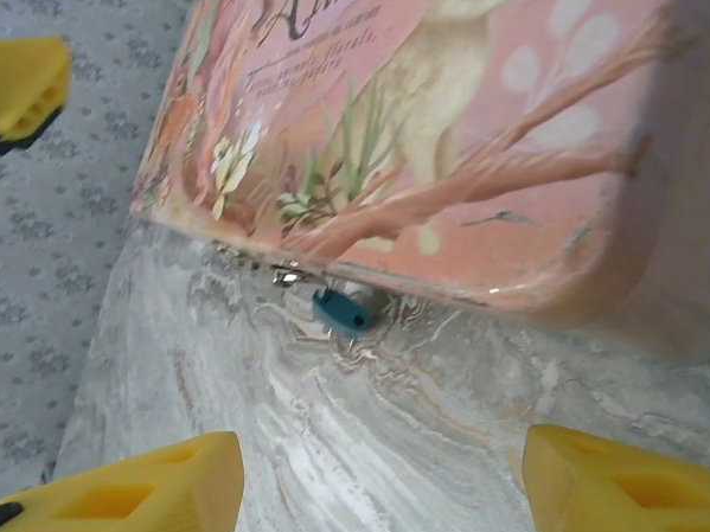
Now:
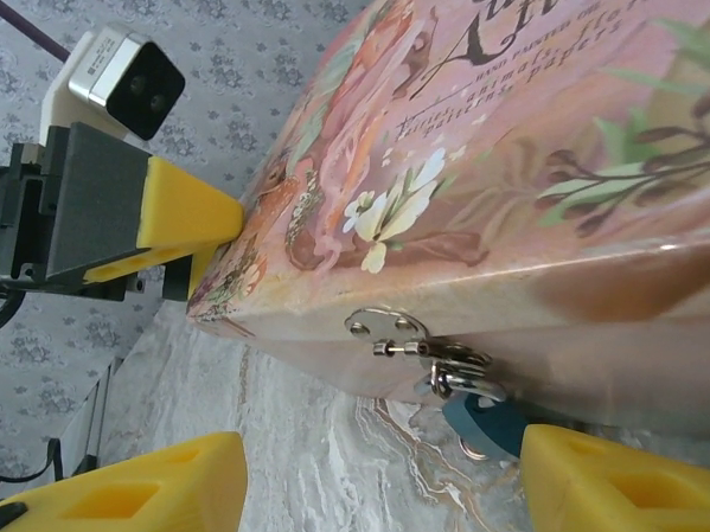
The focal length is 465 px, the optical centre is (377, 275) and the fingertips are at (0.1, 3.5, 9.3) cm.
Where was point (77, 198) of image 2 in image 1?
out of view
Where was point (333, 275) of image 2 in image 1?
[200, 211]
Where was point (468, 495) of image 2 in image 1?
[377, 348]
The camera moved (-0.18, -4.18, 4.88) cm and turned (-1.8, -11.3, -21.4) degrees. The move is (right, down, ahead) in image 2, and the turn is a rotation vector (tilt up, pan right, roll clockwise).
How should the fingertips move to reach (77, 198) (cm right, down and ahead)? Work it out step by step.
Match in image 1: out of view, so can't triangulate
Depth by eye ≈ 16.6 cm
Right of the camera = (x - centre x) · depth / focal length = (77 - 377) · 16.6 / 465 = -10.7 cm
Down from the camera = (y - centre y) · depth / focal length = (198 - 275) · 16.6 / 465 = -2.7 cm
From the fingertips = (right, down, depth) - fingertips = (-10.7, -2.7, 16.6) - (0.1, 3.5, 9.3) = (-10.8, -6.2, 7.3) cm
Would closing now pinch that exact spot? no
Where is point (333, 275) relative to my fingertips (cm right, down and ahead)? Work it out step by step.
Match in image 1: (200, 211)
Lens distortion: small
Without the rotation = (200, 211) rotated by (1.8, 11.3, 21.4) degrees = (332, 158)
Disparity in y = 158 - 275 = -117 px
Pixels from centre = 158 - 275 = -117 px
Depth = (focal length · move down - pixels from centre · move ahead) / disparity = (465 · (-4.18) - (-117) · 4.88) / (-117) = (-1943.7 - (-570.96)) / (-117) = -1372.74 / (-117) = 11.7 cm
Right of the camera = (x - centre x) · depth / focal length = (333 - 377) · 11.7 / 465 = -1.1 cm
Down from the camera = (y - centre y) · depth / focal length = (275 - 275) · 11.7 / 465 = 0.0 cm
From the fingertips = (right, down, depth) - fingertips = (-1.1, 0.0, 11.7) - (0.1, 3.5, 9.3) = (-1.2, -3.5, 2.4) cm
Would closing now pinch that exact spot? no
